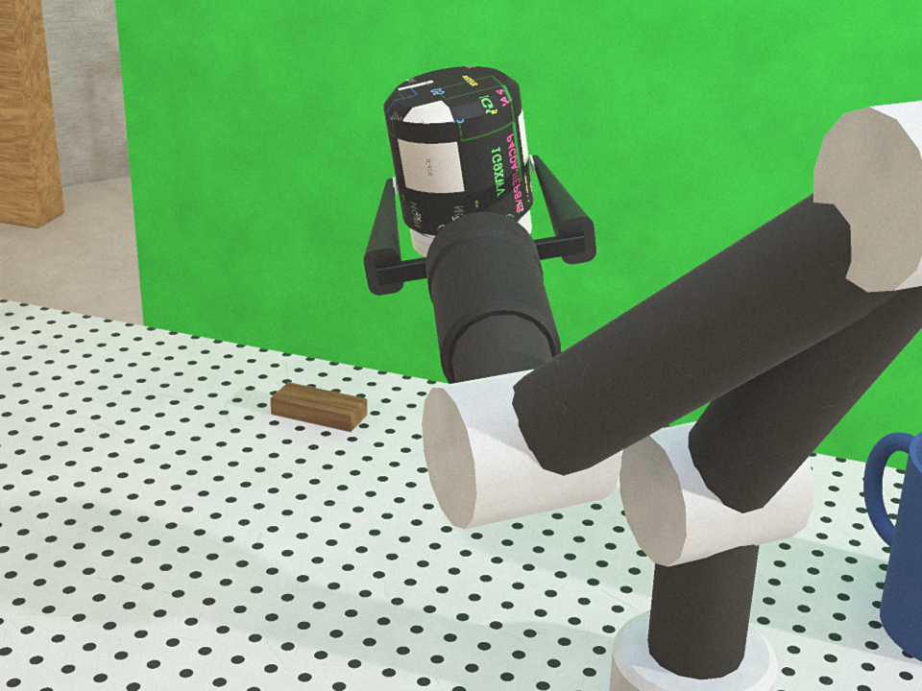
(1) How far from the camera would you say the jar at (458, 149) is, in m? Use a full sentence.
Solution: The jar at (458, 149) lies at roughly 0.788 meters from the camera.
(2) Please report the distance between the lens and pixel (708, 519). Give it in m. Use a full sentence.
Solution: Seen from the camera, pixel (708, 519) lies at a depth of 0.582 meters.
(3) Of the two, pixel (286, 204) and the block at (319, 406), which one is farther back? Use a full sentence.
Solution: Out of pixel (286, 204) and the block at (319, 406), the one further from the camera is pixel (286, 204).
